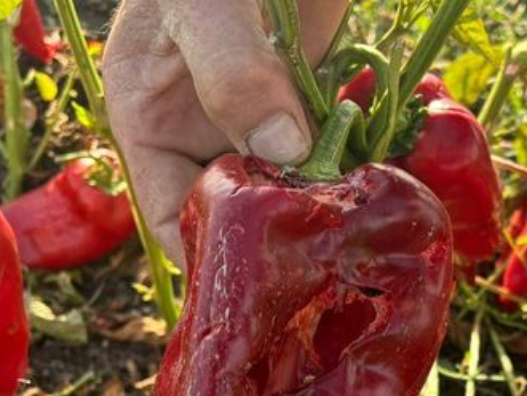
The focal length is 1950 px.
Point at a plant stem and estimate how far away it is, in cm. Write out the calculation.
Location: (11, 109)
Edges: (5, 19), (18, 195)
Apparent size = sqrt((18 - 5)**2 + (195 - 19)**2) = 176 px
Actual size ~ 8.5 cm
Distance from the camera = focal length * actual size / apparent size = 1950 * 8.5 / 176 = 94.2 cm
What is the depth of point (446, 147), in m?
0.794
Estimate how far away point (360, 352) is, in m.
0.637
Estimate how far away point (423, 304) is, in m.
0.636
